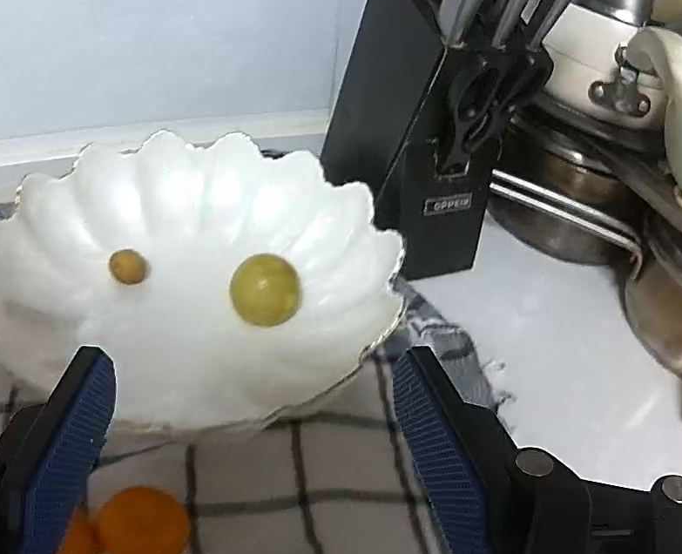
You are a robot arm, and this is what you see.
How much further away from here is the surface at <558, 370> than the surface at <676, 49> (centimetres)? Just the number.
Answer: 14.0
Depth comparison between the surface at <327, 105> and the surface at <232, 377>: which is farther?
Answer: surface at <327, 105>
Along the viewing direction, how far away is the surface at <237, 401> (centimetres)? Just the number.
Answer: 31.7
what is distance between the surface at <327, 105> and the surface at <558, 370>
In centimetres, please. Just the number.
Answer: 33.4
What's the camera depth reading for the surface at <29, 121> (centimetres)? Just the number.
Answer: 41.3
